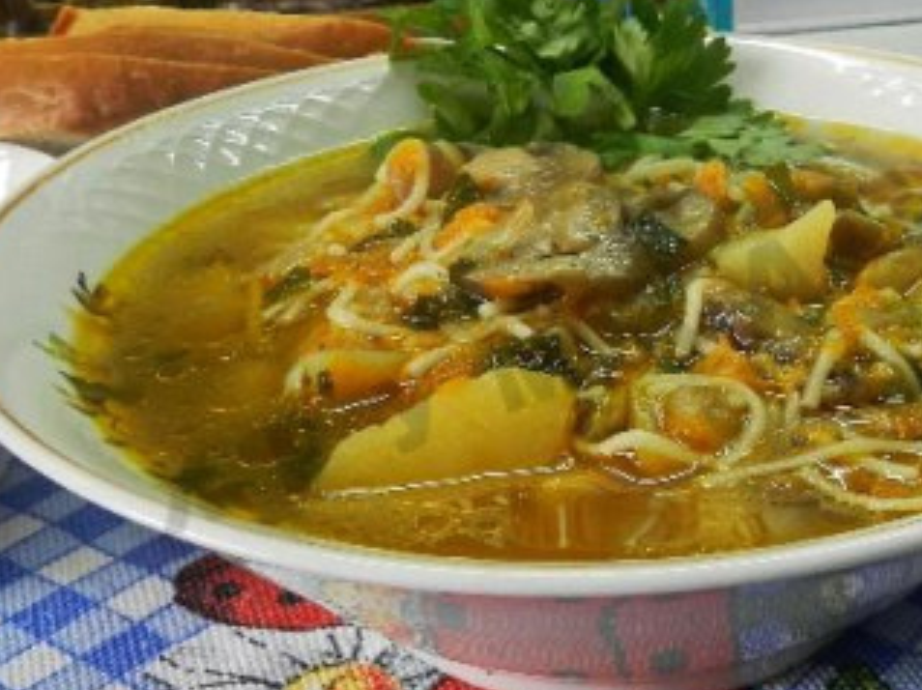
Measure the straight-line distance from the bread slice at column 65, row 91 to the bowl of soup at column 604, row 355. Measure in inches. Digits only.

6.8

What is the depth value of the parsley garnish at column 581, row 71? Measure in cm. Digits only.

42.0

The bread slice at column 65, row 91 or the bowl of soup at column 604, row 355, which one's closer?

bowl of soup

